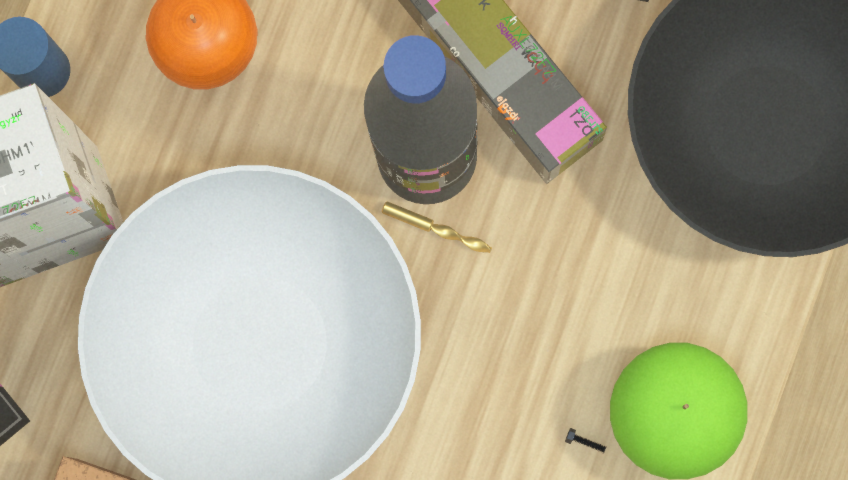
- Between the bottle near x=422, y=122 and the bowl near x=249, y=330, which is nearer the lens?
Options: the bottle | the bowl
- the bottle
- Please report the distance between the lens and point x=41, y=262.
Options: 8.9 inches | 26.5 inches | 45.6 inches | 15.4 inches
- 45.6 inches
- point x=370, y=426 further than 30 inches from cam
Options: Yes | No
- Yes
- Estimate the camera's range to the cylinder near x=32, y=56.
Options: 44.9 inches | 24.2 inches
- 44.9 inches
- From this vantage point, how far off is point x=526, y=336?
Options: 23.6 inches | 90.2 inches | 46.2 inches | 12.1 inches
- 46.2 inches
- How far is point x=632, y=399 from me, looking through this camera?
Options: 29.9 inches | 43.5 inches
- 43.5 inches
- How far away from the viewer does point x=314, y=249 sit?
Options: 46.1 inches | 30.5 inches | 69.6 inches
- 46.1 inches
